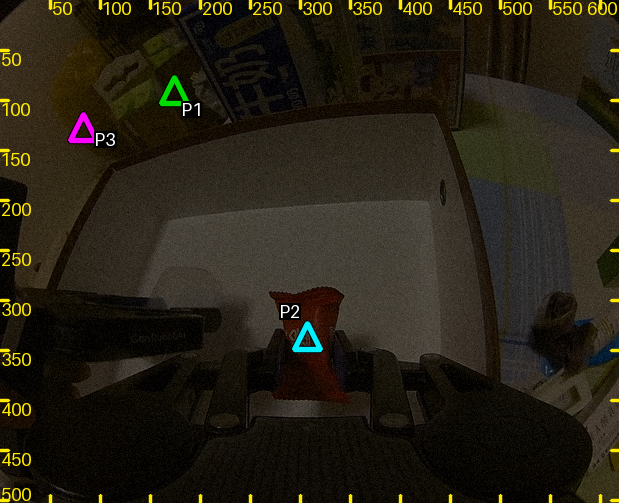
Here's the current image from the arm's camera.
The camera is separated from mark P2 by 0.13 m.
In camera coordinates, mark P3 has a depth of 0.95 m.
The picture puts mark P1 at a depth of 0.82 m.
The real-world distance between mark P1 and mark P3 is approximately 0.61 m.
